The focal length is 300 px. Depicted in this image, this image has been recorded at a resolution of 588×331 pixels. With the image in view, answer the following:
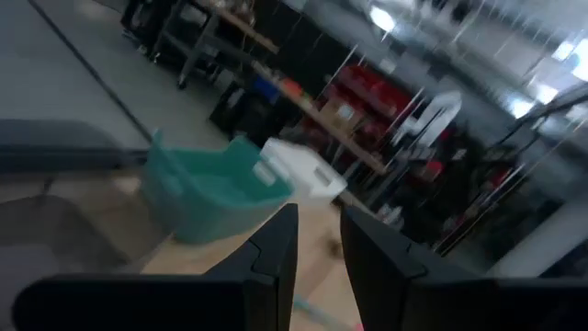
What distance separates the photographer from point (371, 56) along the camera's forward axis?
13.701 ft

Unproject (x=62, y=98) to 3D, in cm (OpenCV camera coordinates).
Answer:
(-155.4, -46.5, 195.9)

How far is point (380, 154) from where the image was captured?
3217 millimetres

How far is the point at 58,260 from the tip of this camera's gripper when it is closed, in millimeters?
251

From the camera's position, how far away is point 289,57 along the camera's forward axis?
12.851 feet

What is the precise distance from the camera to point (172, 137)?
2.465 metres

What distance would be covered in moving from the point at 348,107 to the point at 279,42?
1605 mm

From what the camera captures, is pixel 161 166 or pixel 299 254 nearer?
pixel 161 166

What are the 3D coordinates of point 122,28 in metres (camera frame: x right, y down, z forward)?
(-2.425, -1.966, 4.115)

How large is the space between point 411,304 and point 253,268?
1.26 inches

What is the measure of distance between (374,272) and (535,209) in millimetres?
5186

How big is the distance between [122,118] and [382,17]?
11.716ft

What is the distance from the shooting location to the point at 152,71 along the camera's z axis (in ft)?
11.400

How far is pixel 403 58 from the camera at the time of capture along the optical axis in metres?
4.085

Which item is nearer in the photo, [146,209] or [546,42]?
[146,209]

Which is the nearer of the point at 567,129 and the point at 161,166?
the point at 161,166

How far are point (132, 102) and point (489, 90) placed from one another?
13.369 ft

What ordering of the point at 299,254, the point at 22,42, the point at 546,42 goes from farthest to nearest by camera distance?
the point at 546,42
the point at 22,42
the point at 299,254

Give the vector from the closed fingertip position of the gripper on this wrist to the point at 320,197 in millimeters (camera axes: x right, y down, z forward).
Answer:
(40, 40, 507)

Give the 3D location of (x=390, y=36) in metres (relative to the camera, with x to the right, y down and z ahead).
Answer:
(1.306, -1.840, 4.113)

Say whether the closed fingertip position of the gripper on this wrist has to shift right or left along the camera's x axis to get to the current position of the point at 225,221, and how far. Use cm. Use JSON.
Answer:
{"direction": "left", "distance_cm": 9.1}

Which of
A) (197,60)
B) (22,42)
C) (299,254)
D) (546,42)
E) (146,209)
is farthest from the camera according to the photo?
(197,60)

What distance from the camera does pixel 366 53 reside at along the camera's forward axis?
4193mm

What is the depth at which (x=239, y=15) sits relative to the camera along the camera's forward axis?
12.277 ft

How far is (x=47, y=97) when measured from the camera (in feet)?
6.108

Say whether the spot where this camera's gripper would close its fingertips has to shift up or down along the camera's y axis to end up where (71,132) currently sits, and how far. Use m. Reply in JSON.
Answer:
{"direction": "up", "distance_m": 0.050}

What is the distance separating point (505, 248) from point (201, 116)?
451.1 centimetres
